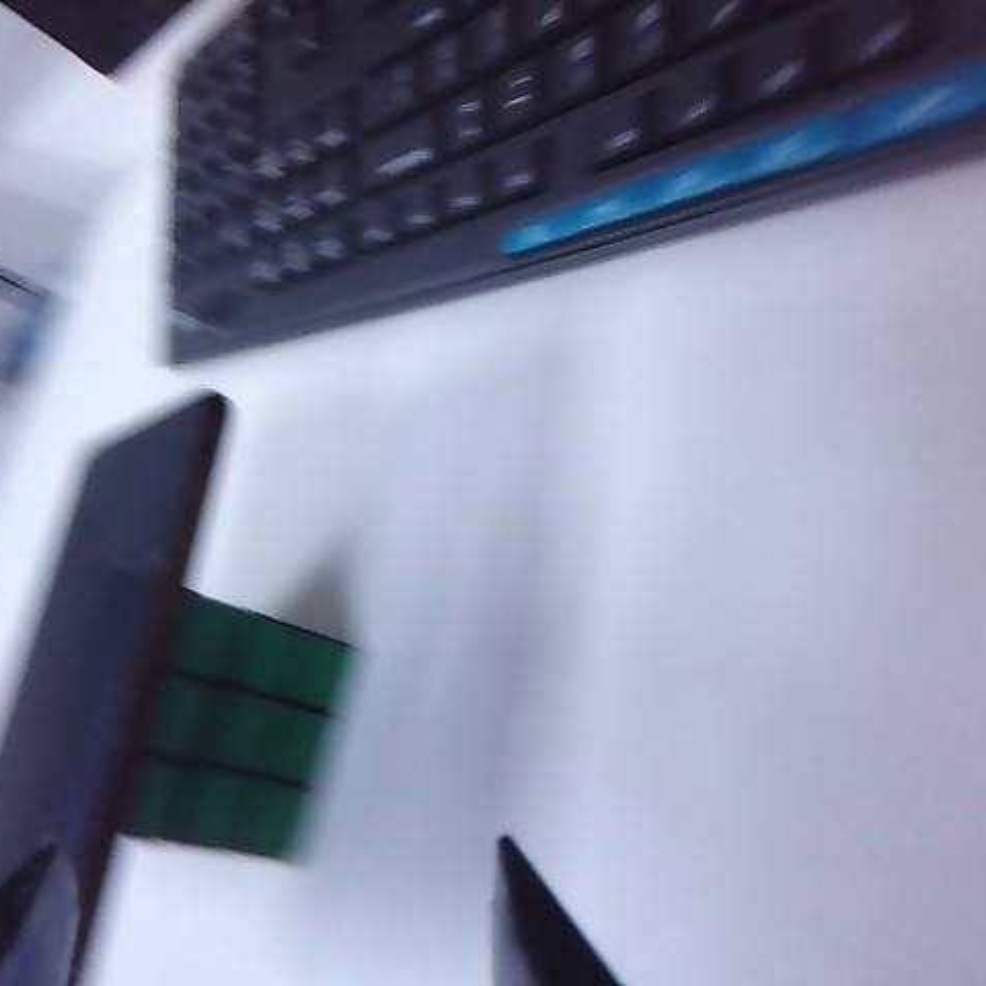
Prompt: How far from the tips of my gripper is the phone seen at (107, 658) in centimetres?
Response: Distance is 13.0 cm.

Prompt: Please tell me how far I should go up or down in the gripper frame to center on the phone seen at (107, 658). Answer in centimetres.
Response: You'd move 6.4 cm down.

